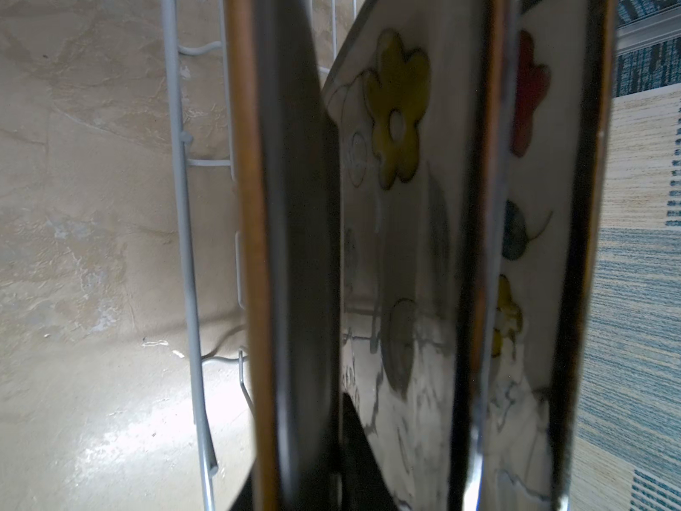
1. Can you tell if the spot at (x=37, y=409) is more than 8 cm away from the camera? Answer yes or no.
yes
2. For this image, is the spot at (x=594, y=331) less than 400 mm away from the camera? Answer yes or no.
no
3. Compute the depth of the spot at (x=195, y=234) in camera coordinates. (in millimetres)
217
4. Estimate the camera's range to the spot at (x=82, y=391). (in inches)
7.2
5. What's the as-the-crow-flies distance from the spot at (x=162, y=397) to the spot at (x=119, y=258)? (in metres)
0.107
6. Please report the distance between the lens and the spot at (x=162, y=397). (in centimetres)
21.6
